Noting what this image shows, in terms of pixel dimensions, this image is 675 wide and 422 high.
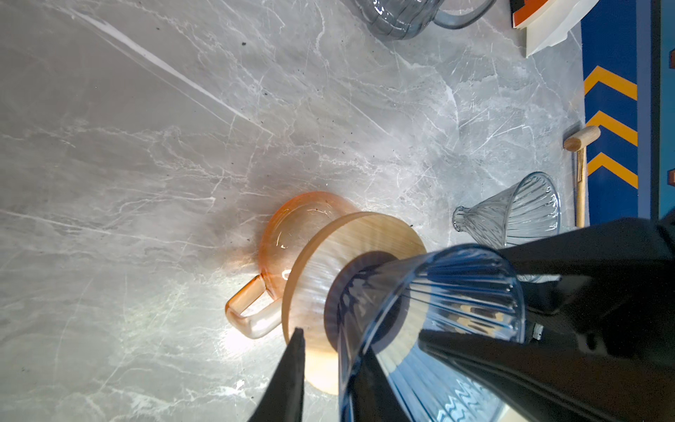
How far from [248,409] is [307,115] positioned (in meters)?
0.254

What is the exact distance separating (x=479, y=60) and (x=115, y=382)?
19.07 inches

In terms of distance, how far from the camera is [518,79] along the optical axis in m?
0.356

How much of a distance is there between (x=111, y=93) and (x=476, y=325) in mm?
255

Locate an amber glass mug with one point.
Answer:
[292,230]

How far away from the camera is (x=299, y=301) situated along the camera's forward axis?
11.7 centimetres

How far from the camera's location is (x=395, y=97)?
257mm

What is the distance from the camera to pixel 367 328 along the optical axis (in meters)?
0.072

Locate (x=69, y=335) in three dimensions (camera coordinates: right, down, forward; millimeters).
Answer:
(-171, 80, 156)

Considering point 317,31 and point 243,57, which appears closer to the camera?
point 243,57

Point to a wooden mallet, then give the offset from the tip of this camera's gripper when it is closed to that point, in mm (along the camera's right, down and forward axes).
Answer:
(580, 146), offset (439, -148, 316)

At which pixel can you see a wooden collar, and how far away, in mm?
[329, 255], 122 mm

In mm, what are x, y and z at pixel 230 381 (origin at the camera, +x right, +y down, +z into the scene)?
(-85, 141, 204)

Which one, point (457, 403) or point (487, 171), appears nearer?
point (457, 403)

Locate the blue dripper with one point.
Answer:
[438, 292]

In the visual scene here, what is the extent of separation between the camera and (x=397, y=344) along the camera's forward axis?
0.442 feet

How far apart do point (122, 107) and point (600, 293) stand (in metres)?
0.282

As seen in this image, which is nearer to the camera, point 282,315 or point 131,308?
point 282,315

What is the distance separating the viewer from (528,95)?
37.1 cm

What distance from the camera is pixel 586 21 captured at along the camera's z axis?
0.466m

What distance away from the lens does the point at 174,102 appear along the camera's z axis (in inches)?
6.75
